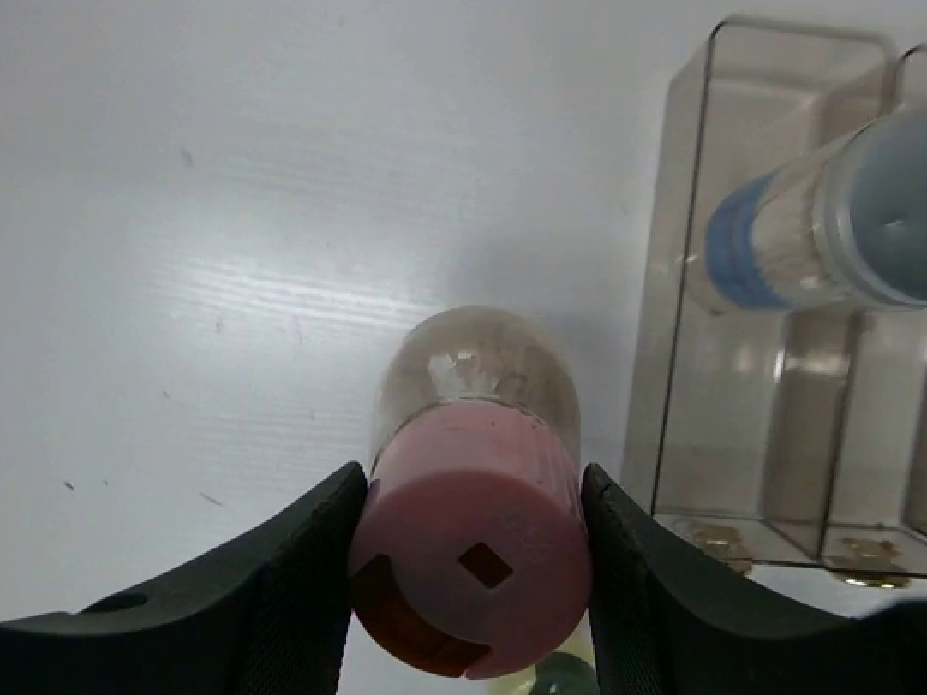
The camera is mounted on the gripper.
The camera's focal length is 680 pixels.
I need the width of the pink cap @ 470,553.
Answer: 4.2 cm.
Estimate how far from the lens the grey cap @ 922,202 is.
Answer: 19.0 cm.
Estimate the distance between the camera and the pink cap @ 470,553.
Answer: 12.2 cm.
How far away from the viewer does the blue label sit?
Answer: 26.7 cm.
